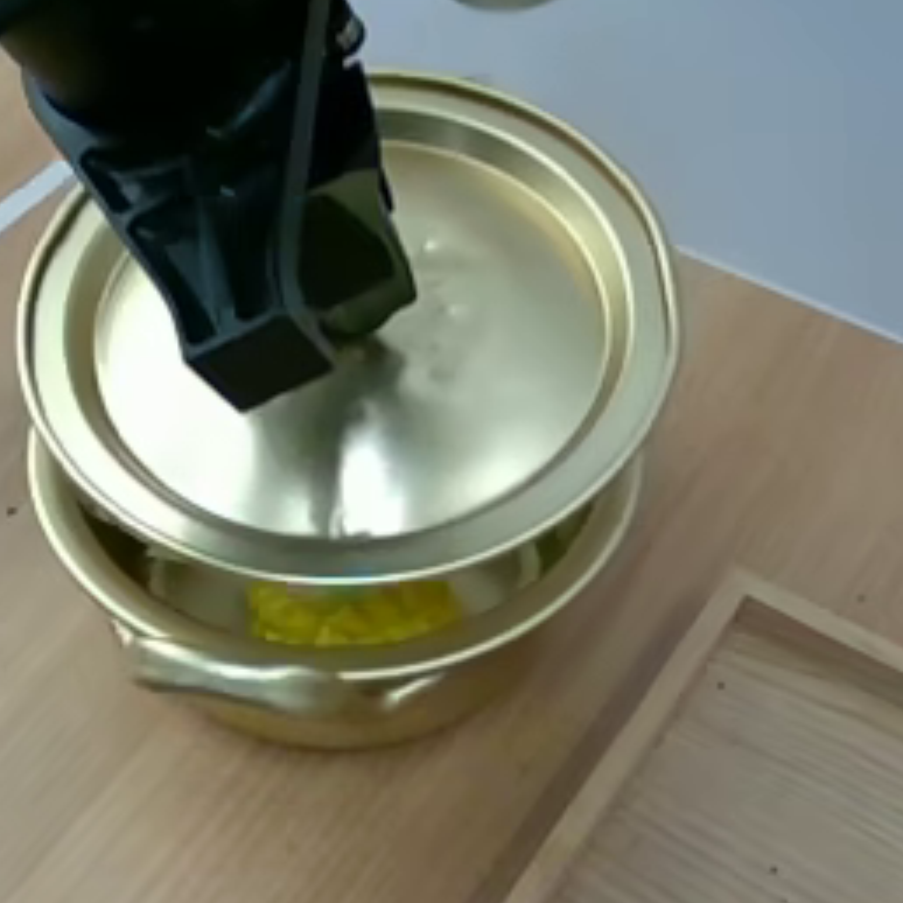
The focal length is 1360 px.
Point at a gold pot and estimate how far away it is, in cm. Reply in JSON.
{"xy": [456, 470], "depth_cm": 32.0}
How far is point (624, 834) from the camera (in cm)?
36.9
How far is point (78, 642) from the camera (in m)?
0.41
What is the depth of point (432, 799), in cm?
38.4
